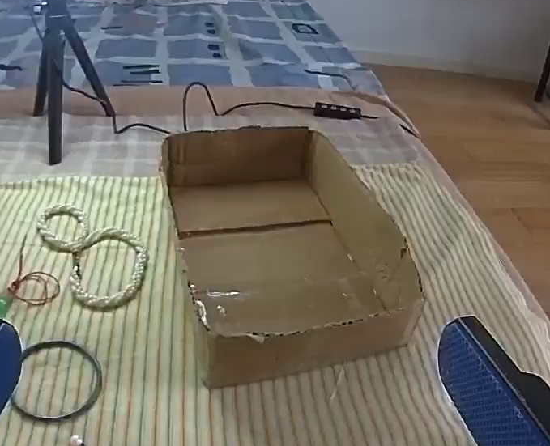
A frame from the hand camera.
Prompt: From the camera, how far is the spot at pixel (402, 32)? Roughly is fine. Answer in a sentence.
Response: The estimated depth of the spot at pixel (402, 32) from the camera is 73 inches.

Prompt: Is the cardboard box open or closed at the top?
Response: The cardboard box is open at the top.

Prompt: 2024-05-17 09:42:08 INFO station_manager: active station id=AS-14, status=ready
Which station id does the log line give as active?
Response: The active station id is AS-14.

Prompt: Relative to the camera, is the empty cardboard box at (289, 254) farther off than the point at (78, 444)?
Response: yep

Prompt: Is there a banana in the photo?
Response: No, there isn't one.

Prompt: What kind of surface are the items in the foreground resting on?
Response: They are resting on a light cloth with coloured stripes.

